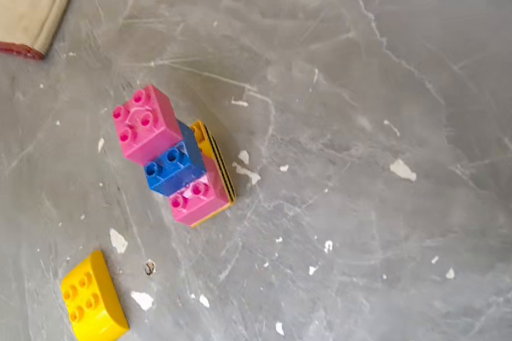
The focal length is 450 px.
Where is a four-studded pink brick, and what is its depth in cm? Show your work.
Location: (149, 133)
Opposite edges: (119, 142), (172, 107)
Span in pixels = sqrt((172 - 119)^2 + (142 - 107)^2) = 64 px
True span ≈ 3.8 cm
Distance from the camera = focal length * true span / span in pixels = 450 * 3.8 / 64 = 26.7 cm
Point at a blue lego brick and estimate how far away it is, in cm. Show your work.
Location: (175, 169)
Opposite edges: (157, 192), (196, 141)
Span in pixels = sqrt((196 - 157)^2 + (192 - 141)^2) = 64 px
True span ≈ 3.9 cm
Distance from the camera = focal length * true span / span in pixels = 450 * 3.9 / 64 = 27.4 cm
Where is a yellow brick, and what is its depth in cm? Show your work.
Location: (95, 314)
Opposite edges: (68, 311), (116, 294)
Span in pixels = sqrt((116 - 68)^2 + (311 - 294)^2) = 51 px
True span ≈ 3.8 cm
Distance from the camera = focal length * true span / span in pixels = 450 * 3.8 / 51 = 33.5 cm
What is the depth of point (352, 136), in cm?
28.4
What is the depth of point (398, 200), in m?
0.262
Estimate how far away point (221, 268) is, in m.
0.303
